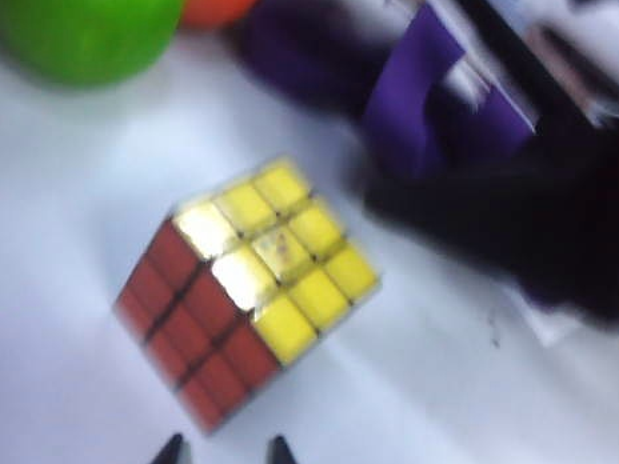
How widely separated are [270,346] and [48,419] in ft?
0.23

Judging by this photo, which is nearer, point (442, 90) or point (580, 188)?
point (580, 188)

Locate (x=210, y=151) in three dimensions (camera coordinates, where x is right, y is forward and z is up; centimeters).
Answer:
(-4.6, 27.7, 3.7)

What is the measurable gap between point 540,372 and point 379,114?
15.2 cm

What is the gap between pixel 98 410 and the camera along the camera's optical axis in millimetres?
190

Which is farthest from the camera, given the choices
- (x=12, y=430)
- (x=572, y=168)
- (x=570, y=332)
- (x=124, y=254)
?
(x=570, y=332)

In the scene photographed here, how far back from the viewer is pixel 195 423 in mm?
204

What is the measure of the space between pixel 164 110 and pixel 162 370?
0.411 feet

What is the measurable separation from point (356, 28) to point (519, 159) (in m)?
0.13

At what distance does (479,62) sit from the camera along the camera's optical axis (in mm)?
304

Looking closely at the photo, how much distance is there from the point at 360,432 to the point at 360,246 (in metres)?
0.09

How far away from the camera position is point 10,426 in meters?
0.17

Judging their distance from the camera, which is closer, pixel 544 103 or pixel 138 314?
pixel 138 314

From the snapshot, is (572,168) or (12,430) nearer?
(12,430)

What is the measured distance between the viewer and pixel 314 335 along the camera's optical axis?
17.9 centimetres

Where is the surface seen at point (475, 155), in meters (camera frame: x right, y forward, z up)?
(0.084, 0.308, 0.039)

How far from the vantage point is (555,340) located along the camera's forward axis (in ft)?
1.09

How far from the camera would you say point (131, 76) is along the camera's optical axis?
256 millimetres

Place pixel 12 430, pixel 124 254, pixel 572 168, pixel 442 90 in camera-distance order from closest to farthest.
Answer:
pixel 12 430 → pixel 572 168 → pixel 124 254 → pixel 442 90

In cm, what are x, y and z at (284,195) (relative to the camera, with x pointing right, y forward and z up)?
(-0.8, 19.9, 1.2)

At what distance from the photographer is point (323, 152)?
0.32 m

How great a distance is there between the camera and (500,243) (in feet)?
0.66

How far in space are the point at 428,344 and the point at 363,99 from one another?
0.13 meters
